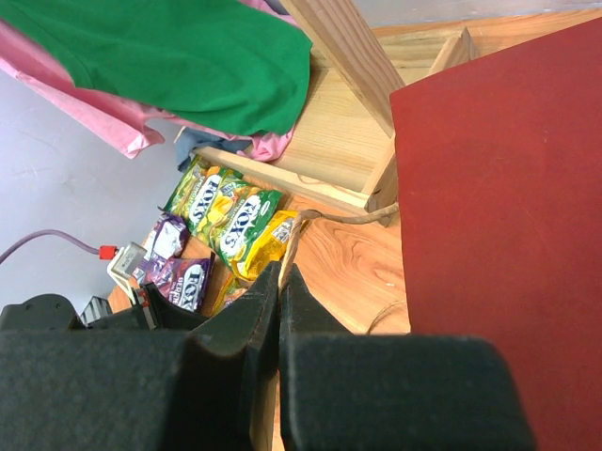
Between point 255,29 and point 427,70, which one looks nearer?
point 427,70

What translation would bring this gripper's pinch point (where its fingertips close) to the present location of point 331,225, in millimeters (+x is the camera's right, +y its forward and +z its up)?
(50, 328, 17)

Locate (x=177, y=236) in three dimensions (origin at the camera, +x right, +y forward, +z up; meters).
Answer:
(-0.222, 0.672, -0.024)

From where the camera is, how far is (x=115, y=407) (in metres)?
0.03

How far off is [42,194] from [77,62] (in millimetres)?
346

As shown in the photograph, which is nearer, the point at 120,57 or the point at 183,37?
the point at 120,57

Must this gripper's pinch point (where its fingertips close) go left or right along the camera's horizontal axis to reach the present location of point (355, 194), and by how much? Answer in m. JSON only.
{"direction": "right", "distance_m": 0.069}

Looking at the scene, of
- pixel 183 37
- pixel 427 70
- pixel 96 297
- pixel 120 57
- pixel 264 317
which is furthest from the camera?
pixel 96 297

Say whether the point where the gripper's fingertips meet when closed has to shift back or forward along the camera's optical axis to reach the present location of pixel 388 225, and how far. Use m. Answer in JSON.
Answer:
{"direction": "forward", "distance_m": 0.272}

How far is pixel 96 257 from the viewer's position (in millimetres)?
825

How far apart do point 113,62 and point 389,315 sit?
516 millimetres

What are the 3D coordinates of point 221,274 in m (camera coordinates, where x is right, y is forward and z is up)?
(-0.121, 0.578, -0.082)

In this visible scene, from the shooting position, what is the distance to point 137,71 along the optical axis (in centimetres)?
55.2

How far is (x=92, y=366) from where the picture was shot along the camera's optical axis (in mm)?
31

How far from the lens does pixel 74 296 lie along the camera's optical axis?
32.64 inches

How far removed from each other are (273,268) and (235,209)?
1.523ft

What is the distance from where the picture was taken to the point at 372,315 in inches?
15.19

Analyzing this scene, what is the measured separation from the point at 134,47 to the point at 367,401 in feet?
2.12

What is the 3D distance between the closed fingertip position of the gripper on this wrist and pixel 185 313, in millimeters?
375

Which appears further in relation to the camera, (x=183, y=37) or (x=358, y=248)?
(x=183, y=37)

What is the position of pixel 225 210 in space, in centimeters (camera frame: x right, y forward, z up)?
(-12.0, 60.3, 2.0)

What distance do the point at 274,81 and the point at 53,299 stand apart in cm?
44.9

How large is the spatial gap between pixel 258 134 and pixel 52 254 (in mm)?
524

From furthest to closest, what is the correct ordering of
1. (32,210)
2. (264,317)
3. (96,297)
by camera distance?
(96,297)
(32,210)
(264,317)

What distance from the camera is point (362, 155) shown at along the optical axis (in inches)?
19.18

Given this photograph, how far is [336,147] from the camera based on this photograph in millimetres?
527

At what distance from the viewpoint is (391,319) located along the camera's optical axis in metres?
0.37
